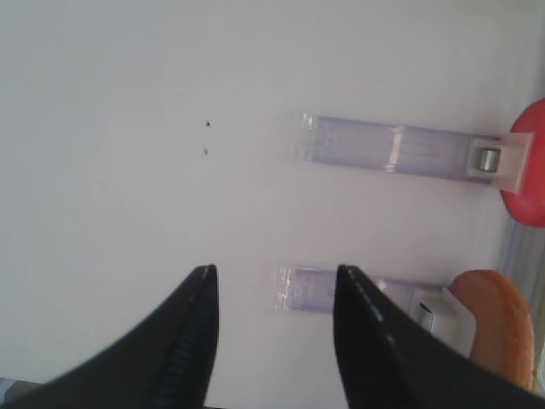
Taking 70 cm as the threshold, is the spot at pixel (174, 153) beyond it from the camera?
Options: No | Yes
No
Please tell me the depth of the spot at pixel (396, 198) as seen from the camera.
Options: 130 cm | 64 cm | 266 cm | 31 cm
31 cm
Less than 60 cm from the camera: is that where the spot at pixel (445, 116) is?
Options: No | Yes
Yes
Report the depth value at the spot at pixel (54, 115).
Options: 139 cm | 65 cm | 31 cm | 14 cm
31 cm
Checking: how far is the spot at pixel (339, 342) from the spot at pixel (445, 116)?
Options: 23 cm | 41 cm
23 cm
